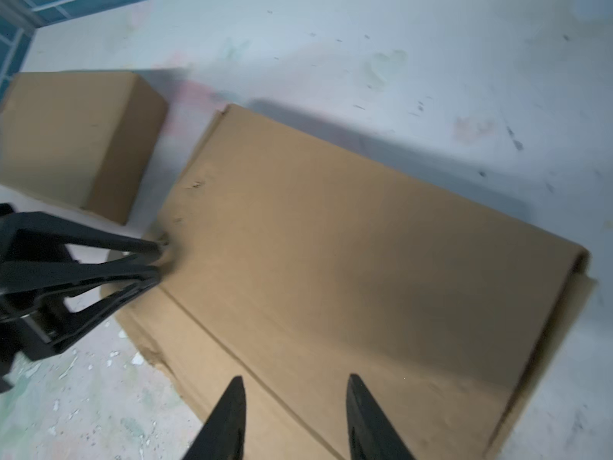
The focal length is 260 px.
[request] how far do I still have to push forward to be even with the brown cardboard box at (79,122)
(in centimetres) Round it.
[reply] 29cm.
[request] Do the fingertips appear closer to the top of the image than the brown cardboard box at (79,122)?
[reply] No.
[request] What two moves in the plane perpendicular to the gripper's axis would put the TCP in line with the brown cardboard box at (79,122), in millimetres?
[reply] Left: 259mm, up: 66mm.
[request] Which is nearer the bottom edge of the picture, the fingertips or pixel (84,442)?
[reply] Pixel (84,442).
